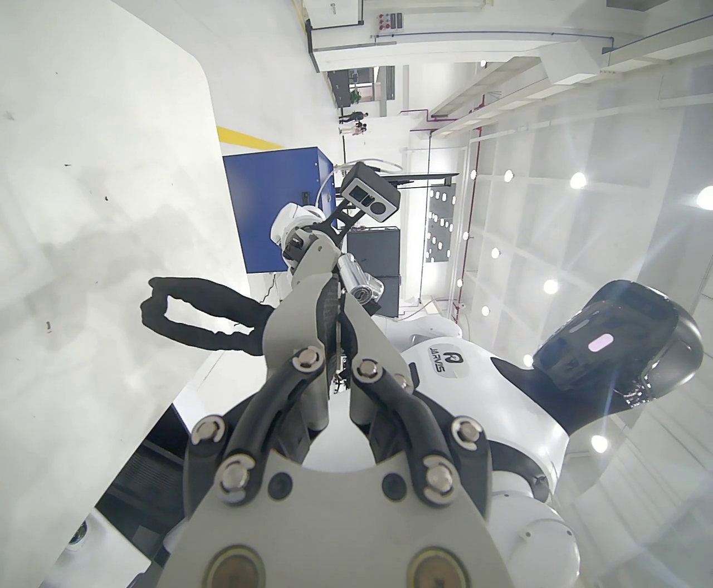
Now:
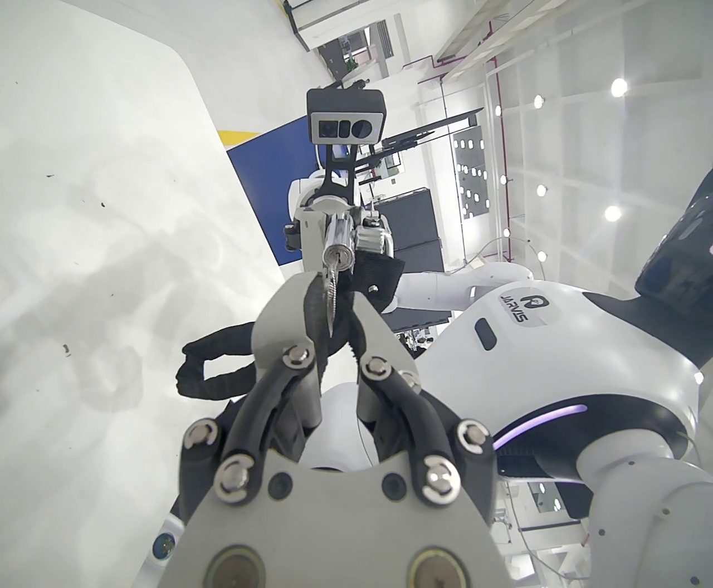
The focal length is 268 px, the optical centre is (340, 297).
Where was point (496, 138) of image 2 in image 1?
[466, 198]
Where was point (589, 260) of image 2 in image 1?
[524, 323]
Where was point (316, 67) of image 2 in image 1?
[322, 88]
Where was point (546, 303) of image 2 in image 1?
[461, 360]
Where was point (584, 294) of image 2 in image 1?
[491, 359]
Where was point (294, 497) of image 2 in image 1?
on the gripper
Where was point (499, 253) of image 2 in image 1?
[450, 300]
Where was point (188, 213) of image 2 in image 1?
[177, 216]
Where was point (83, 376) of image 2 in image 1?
[56, 353]
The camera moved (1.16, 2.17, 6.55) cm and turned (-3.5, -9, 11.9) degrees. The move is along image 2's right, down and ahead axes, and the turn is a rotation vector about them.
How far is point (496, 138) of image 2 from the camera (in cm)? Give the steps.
Match in image 1: (466, 198)
Lens distortion: small
Corrected for the turn = (466, 198) rotated by (3.5, 9, -11.9) degrees = (498, 138)
Disparity in x = 498 - 496 = 2 px, too small to triangulate
Depth ≈ 578.7 cm
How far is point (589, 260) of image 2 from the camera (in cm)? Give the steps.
Match in image 1: (524, 323)
Lens distortion: too large to triangulate
Depth ≈ 445.9 cm
